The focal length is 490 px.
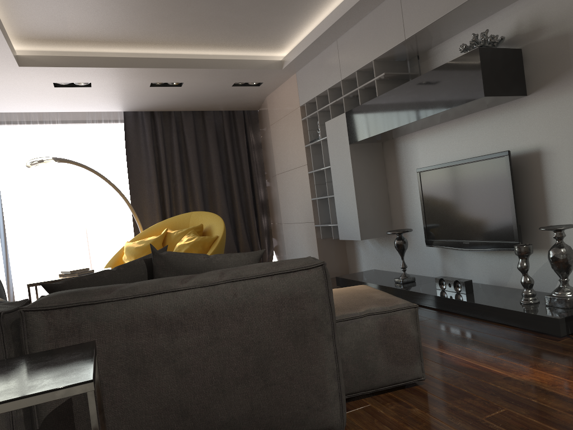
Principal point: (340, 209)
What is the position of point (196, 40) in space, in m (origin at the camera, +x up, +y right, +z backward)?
(1.71, -1.45, -4.94)

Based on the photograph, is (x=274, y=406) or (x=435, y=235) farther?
(x=435, y=235)

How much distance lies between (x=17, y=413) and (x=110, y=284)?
1.73 feet

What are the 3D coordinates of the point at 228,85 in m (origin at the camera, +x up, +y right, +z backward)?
(1.54, -1.39, -6.11)

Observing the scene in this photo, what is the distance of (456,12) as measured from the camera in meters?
3.39

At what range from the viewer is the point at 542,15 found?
124 inches

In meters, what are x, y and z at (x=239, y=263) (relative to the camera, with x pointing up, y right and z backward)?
(-0.23, -0.43, -2.09)

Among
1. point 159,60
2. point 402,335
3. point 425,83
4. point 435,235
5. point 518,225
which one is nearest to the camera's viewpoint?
point 402,335

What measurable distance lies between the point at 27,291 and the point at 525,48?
21.7 feet

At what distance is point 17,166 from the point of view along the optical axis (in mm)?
6491

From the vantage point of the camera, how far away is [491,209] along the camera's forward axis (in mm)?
3575

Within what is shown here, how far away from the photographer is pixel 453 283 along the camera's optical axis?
12.3ft

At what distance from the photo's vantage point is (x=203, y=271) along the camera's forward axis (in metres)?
2.02

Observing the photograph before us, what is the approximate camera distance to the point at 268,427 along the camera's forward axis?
1.76 m

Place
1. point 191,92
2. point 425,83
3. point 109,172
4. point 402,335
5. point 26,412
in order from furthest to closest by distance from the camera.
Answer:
point 109,172, point 191,92, point 425,83, point 402,335, point 26,412

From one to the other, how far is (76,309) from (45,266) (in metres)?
5.91

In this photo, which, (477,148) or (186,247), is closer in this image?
(477,148)

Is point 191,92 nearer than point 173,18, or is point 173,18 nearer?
point 173,18

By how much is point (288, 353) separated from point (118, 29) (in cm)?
387

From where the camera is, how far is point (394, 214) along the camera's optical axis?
16.4 ft

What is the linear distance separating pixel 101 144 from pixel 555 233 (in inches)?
251

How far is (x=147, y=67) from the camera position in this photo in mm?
5038

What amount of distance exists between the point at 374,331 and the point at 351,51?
10.4ft
